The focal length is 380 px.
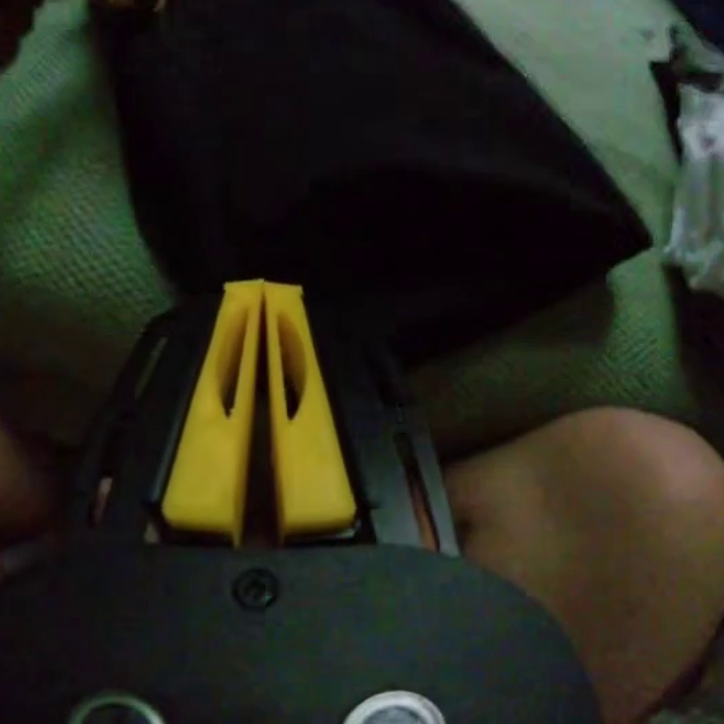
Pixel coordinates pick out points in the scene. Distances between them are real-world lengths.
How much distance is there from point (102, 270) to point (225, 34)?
22.0 centimetres

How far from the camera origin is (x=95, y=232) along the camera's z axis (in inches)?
7.26

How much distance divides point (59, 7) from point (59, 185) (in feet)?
0.779

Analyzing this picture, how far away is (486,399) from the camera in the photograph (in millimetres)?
235

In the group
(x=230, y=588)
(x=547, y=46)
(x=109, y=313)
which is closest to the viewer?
(x=230, y=588)

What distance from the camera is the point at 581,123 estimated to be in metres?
0.288

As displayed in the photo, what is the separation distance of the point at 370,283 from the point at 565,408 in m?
0.154

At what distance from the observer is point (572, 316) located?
0.806ft

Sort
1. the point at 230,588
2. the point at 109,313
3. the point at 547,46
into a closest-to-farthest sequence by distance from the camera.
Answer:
the point at 230,588 < the point at 109,313 < the point at 547,46

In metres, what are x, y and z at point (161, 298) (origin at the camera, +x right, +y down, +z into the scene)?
(-0.112, -0.034, 0.191)

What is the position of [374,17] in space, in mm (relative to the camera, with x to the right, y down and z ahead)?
(30, -299, 253)

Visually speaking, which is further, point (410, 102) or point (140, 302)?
point (410, 102)

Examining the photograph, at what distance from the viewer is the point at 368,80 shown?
23.6 cm

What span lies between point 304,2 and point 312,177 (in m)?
0.214

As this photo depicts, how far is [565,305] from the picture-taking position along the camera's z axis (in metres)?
0.246

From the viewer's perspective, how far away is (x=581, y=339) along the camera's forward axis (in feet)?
0.802

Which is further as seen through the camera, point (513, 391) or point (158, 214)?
point (513, 391)

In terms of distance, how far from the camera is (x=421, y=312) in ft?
0.709

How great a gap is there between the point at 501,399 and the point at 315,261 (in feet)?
0.465

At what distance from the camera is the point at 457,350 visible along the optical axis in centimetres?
23.1

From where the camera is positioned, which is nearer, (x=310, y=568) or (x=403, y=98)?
(x=310, y=568)

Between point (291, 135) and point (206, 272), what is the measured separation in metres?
0.108

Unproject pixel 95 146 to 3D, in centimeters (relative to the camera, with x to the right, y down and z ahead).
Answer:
(-17.8, -14.6, 18.9)
